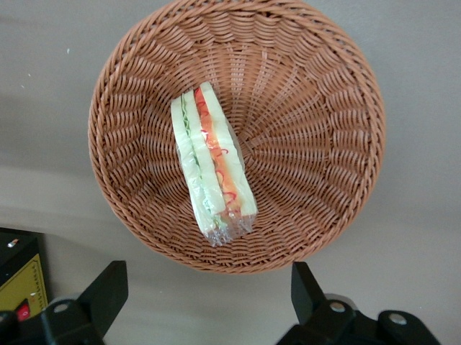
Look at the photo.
Where in the image do you see the sandwich, and how far from the camera (in cm)? 211,165, 24 cm
how far from the basket at 324,144 are the gripper tips right now
Round it. Tell me briefly. The fingertips are 21 cm from the basket at 324,144.
